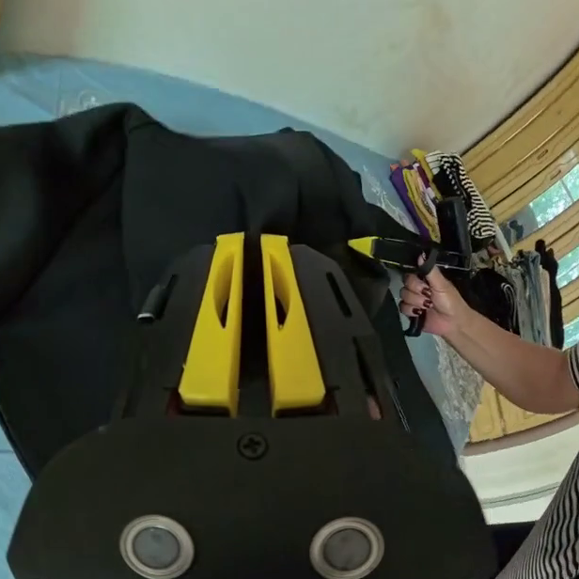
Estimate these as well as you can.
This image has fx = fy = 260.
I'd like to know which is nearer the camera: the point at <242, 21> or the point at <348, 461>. point at <348, 461>
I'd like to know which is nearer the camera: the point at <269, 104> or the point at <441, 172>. point at <269, 104>
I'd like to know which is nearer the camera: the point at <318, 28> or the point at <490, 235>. point at <318, 28>
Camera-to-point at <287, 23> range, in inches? 15.0
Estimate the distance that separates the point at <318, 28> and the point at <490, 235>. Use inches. 36.5
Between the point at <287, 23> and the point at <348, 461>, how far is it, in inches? 26.7
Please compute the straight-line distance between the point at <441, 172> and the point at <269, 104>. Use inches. 26.7
